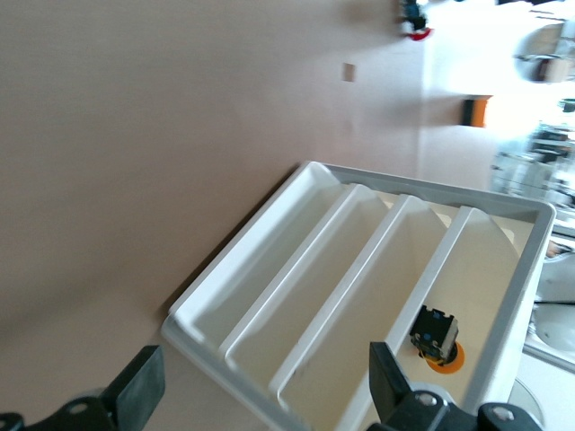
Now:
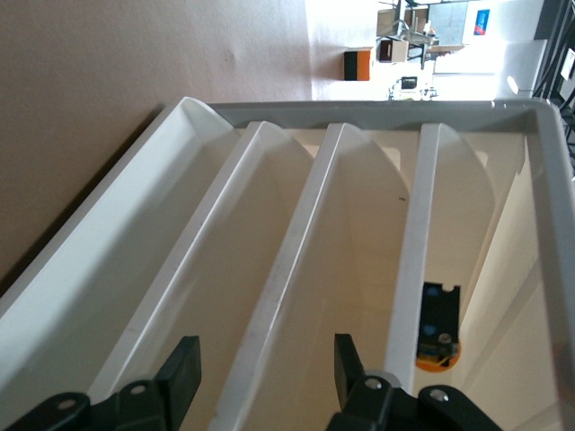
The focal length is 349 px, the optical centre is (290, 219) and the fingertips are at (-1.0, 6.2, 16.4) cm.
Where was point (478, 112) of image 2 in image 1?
[502, 205]
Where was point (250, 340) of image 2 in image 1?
[320, 315]
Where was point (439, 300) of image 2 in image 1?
[438, 321]
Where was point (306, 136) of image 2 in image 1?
[386, 197]
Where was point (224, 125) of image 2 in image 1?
[334, 180]
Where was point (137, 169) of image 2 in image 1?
[276, 205]
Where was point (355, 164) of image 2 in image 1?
[417, 220]
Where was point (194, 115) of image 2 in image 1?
[317, 172]
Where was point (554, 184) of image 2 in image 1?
[520, 268]
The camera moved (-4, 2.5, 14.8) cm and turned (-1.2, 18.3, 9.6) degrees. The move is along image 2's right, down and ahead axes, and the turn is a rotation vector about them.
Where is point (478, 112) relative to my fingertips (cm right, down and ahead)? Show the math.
In image 1: (502, 205)
Lens distortion: small
With the camera's turn undone = (502, 205) rotated by (1.2, -18.3, -9.6) degrees = (366, 177)
Disparity in x = 366 - 478 = -112 px
Pixels from centre = 366 - 290 = 76 px
Depth = (focal length * move right - pixels from centre * move ahead) / disparity = (349 * (-4) - 76 * 14.8) / (-112) = (-1396 - 1124.8) / (-112) = -2520.8 / (-112) = 22.5 cm
Right of the camera = (x - centre x) * depth / focal length = (478 - 290) * 22.5 / 349 = 12.1 cm
Down from the camera = (y - centre y) * depth / focal length = (112 - 219) * 22.5 / 349 = -6.9 cm
Offset = (right, down, depth) - fingertips = (12.1, -6.9, 22.5) - (-1.0, 6.2, 16.4) = (13.1, -13.1, 6.1) cm
Between the fingers? no
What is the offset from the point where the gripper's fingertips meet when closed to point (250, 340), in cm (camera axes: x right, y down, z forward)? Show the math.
In image 1: (320, 315)
Lens distortion: small
With the camera's turn undone = (320, 315) rotated by (1.2, -18.3, -9.6) degrees = (223, 312)
Disparity in y = 312 - 340 = -28 px
Pixels from centre = 312 - 219 = 93 px
Depth = (focal length * move down - pixels from centre * move ahead) / disparity = (349 * 2.5 - 93 * 14.8) / (-28) = (872.5 - 1376.4) / (-28) = -503.9 / (-28) = 18.0 cm
Right of the camera = (x - centre x) * depth / focal length = (250 - 290) * 18.0 / 349 = -2.1 cm
Down from the camera = (y - centre y) * depth / focal length = (340 - 219) * 18.0 / 349 = 6.2 cm
Offset = (right, down, depth) - fingertips = (-2.1, 6.2, 18.0) - (-1.0, 6.2, 16.4) = (-1.1, 0.0, 1.6) cm
Between the fingers? no
